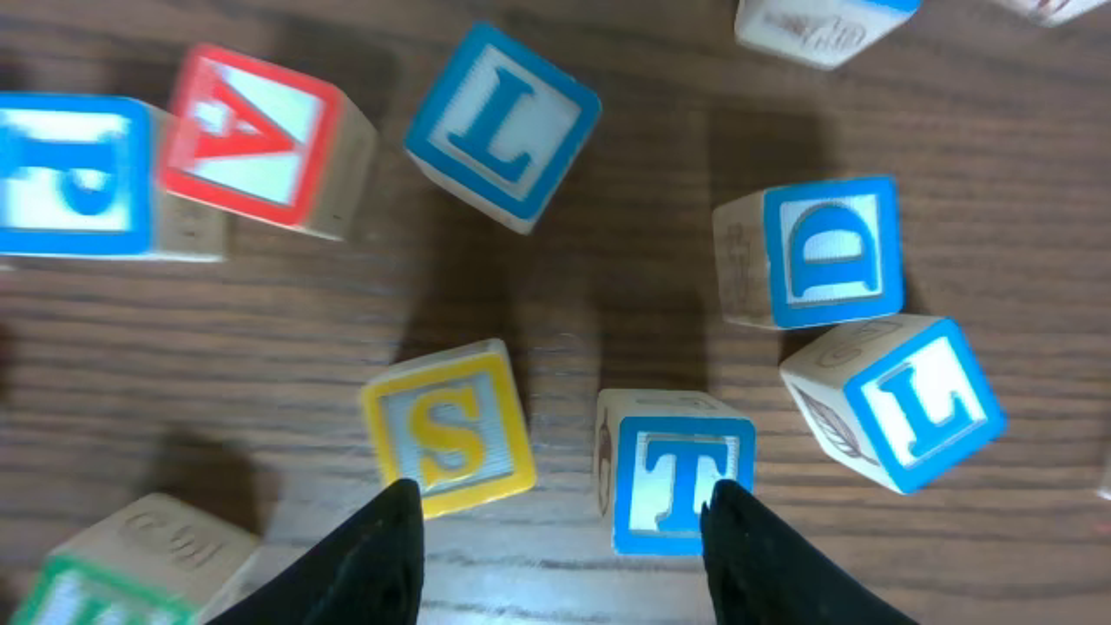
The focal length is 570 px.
Input: distance from camera to the yellow-faced wooden cube at 441,401?
Output: 11.5 cm
Input: Is the yellow-faced wooden cube at 441,401 small enough across to fit a 2 cm opening? Reply YES or NO.
Output: NO
